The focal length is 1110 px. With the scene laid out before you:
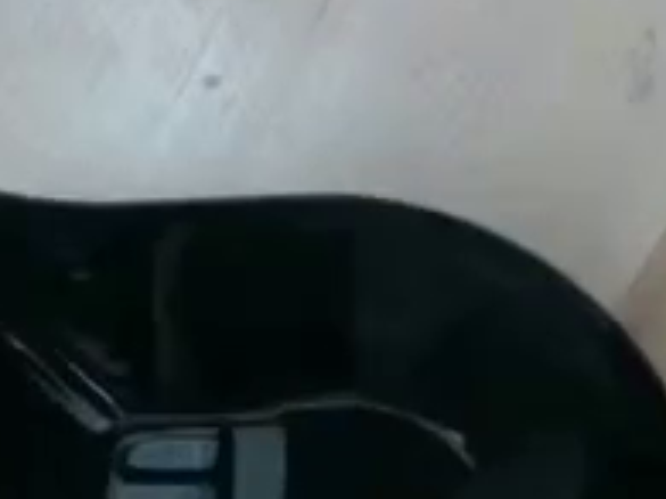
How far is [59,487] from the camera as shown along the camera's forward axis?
0.12m

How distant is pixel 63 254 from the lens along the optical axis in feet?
0.37

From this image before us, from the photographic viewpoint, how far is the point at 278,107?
0.412 ft

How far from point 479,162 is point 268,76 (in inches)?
0.97

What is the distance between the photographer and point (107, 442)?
117mm

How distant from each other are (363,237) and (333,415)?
0.02 metres

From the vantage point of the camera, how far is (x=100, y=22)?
12.8 cm

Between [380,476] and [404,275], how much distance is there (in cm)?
2.1

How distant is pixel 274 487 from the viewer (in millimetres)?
117

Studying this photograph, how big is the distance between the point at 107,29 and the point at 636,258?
0.06 meters

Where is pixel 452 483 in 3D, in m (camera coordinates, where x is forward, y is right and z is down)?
(0.114, 0.013, 0.024)

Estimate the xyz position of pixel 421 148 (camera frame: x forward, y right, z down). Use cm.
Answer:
(12.4, 1.0, -1.1)

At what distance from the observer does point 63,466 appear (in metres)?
0.12

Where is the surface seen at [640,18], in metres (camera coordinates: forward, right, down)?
(0.122, 0.035, -0.026)

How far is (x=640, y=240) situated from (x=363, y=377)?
1.36 inches

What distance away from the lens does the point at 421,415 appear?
114 mm

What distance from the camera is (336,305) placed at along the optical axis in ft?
0.37

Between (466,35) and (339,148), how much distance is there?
0.062 ft
